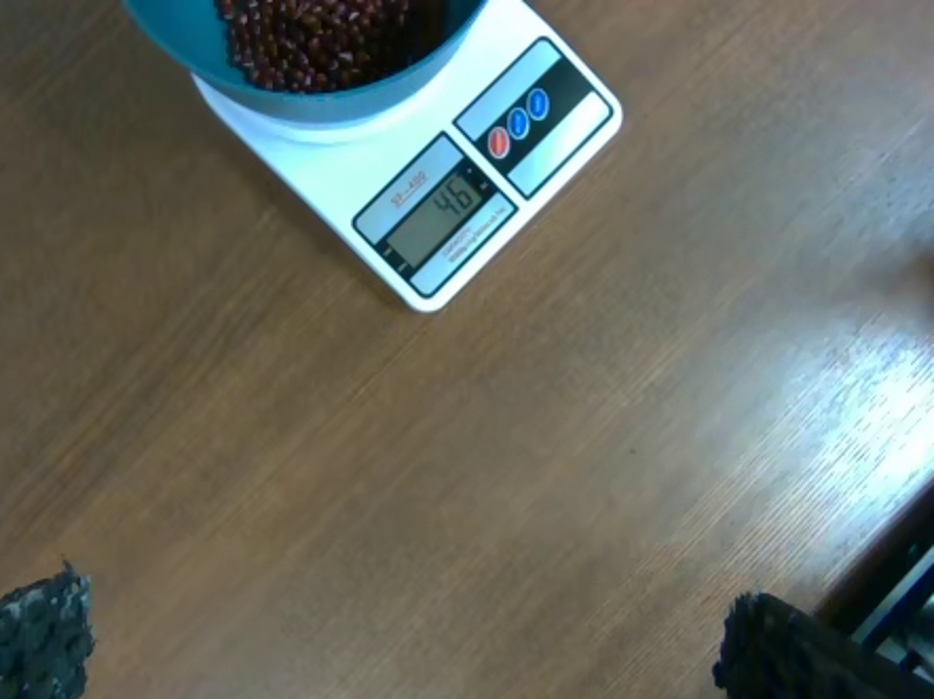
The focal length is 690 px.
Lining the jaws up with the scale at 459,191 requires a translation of 21 mm right and 5 mm up.
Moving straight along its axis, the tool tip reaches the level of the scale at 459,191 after 286 mm.
